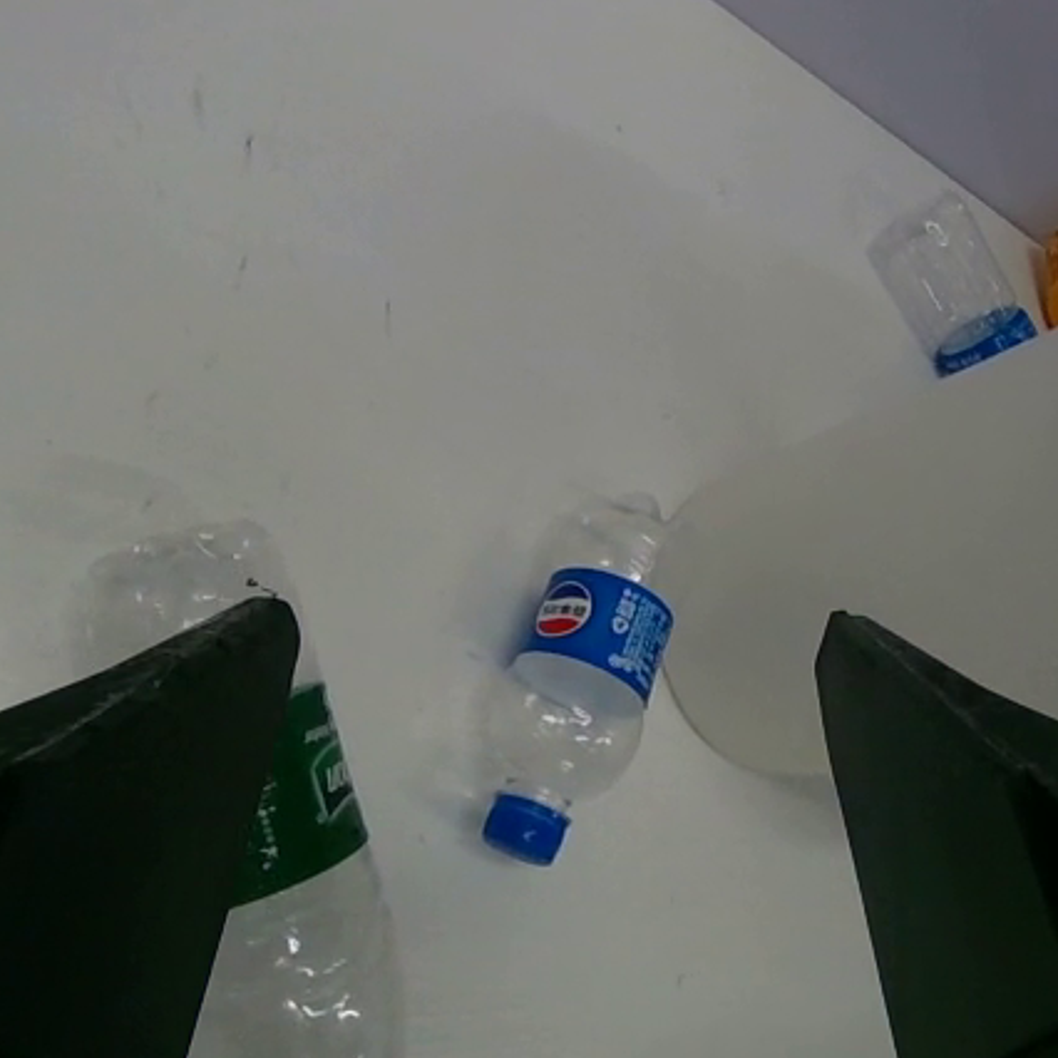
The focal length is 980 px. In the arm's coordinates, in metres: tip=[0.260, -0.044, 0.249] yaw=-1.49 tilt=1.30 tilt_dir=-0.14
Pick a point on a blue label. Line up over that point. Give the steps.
Blue label: pixel (599, 619)
Where the gripper would land: (148, 752)
Error right in the picture ~ 0.149 m
Error up in the picture ~ 0.059 m
Picture right, in the arm's axes = (cos(yaw), sin(yaw)) = (cos(-1.49), sin(-1.49)) = (0.081, -0.997)
Picture up, in the arm's axes = (-sin(yaw), cos(yaw)) = (0.997, 0.081)
Move = error right * picture right + error up * picture up = 0.149 * (0.081, -0.997) + 0.059 * (0.997, 0.081) = (0.071, -0.144) m
Target = tip + move = (0.260, -0.044) + (0.071, -0.144) = (0.331, -0.188) m
Length of the move = sqrt(0.071**2 + (-0.144)**2) = 0.161 m
Lined up before moving (within 0.02 m)? 0.161 >= 0.02, so no
